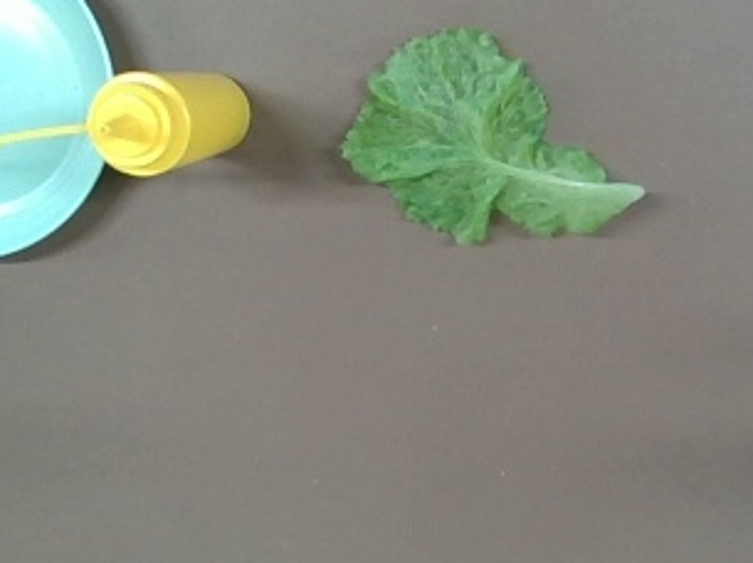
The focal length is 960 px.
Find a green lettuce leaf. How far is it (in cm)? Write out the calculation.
Pixel: (450, 124)
Opposite edges: (388, 63), (549, 234)
Span in pixels = sqrt((549 - 388)^2 + (234 - 63)^2) = 235 px
Real span ≈ 13.9 cm
Depth = focal length * real span / span in pixels = 960 * 13.9 / 235 = 56.8 cm
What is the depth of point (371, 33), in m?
0.569
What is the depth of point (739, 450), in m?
0.614
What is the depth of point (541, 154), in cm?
56.9
